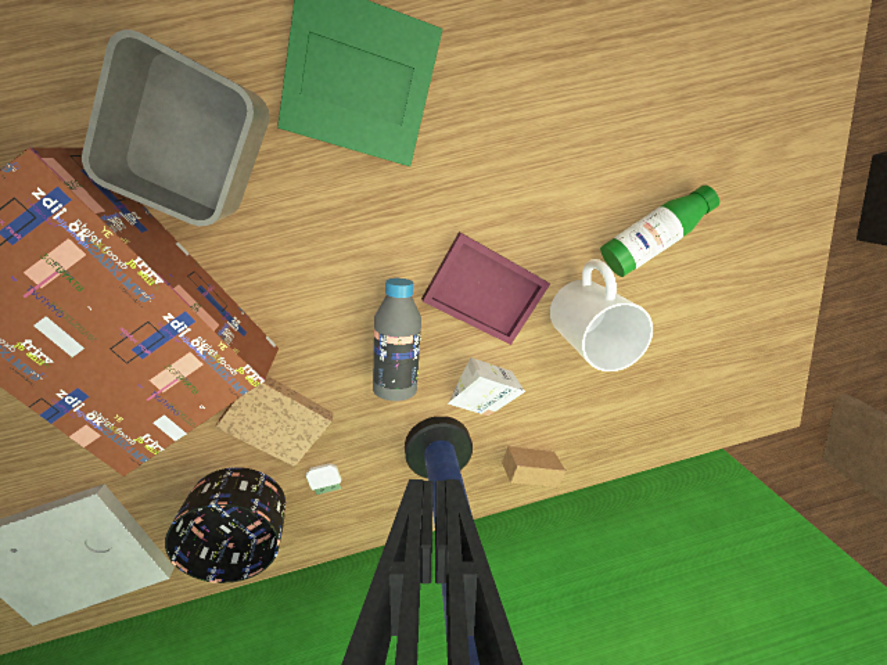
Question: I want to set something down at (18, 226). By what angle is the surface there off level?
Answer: 0°

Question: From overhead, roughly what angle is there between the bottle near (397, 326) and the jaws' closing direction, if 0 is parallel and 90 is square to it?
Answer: 86°

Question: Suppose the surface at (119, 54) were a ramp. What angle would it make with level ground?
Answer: 89°

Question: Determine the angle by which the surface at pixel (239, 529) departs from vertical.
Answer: 90°

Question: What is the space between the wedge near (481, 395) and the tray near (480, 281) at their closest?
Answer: 37mm

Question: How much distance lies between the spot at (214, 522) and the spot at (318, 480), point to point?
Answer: 149mm

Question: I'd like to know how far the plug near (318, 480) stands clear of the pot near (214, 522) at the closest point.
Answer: 37mm

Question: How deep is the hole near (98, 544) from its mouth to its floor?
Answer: 3mm

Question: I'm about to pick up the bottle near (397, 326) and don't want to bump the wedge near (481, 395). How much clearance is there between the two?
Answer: 55mm

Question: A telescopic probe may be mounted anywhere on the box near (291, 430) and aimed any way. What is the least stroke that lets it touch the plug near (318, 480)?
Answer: 24mm

